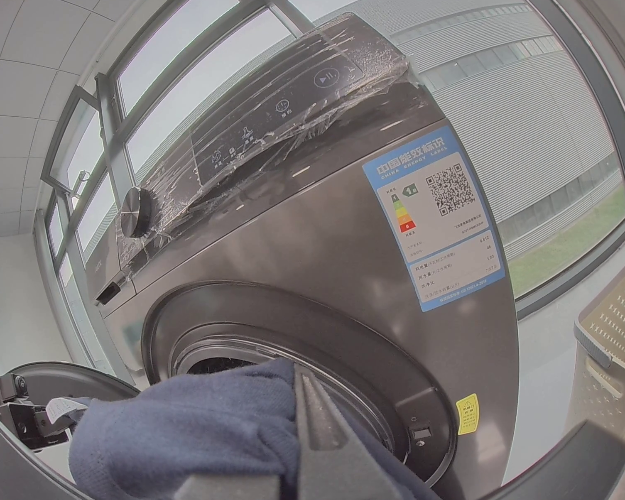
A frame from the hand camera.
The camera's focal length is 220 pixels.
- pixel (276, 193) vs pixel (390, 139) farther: pixel (276, 193)
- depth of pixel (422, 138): 129 millimeters
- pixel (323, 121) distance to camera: 136 millimeters
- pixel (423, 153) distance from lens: 130 millimeters
